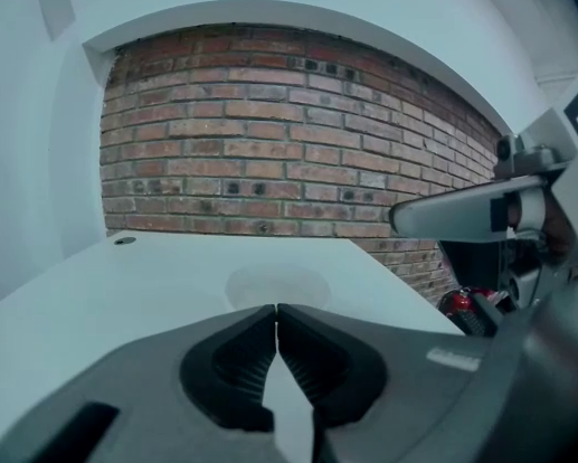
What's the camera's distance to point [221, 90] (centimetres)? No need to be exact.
~37 centimetres
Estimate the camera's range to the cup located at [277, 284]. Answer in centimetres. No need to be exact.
~30 centimetres
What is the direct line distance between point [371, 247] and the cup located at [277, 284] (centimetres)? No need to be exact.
~45 centimetres
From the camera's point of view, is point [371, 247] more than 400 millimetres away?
Yes
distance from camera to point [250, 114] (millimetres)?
~408 millimetres
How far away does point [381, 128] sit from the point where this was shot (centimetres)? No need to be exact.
~48 centimetres
